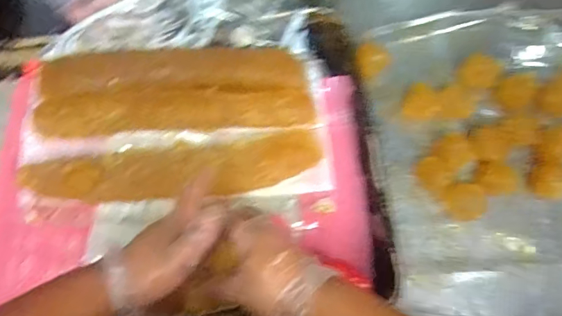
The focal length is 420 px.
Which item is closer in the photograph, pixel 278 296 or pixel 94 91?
pixel 278 296

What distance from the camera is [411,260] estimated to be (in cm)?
52.0

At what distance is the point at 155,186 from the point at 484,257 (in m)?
0.423

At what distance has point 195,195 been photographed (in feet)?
1.419

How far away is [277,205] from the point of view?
0.538 metres

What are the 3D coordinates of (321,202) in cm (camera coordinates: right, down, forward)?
(5.1, 5.6, 52.6)

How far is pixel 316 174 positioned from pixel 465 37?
314 mm

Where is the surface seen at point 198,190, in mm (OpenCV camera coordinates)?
(-86, 34, 434)

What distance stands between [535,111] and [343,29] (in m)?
0.281

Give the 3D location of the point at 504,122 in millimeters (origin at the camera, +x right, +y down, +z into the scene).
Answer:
(297, -47, 553)

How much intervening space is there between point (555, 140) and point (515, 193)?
3.76 inches

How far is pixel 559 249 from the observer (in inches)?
20.60

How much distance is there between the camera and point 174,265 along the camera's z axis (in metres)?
0.372

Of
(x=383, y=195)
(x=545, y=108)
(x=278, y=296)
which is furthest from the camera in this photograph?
(x=545, y=108)

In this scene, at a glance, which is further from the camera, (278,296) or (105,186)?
(105,186)

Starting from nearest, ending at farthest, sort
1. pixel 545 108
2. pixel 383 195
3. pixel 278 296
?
pixel 278 296 → pixel 383 195 → pixel 545 108

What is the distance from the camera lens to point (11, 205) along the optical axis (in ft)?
1.754

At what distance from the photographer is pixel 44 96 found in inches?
21.55

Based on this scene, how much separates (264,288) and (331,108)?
0.274m

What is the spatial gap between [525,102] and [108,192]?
0.559 metres

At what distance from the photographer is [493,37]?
0.613m

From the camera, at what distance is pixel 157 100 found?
1.749 feet

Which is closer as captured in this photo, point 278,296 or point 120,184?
point 278,296
